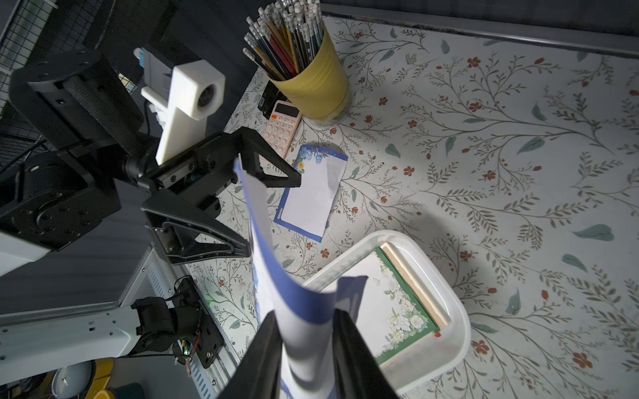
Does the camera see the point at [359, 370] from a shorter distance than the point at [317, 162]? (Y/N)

Y

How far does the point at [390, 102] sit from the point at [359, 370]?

approx. 0.437m

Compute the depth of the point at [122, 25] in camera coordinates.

approx. 0.350m

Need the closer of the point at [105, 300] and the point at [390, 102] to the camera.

the point at [390, 102]

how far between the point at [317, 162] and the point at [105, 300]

approx. 0.775m

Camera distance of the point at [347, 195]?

approx. 0.422m

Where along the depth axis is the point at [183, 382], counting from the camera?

approx. 0.509m

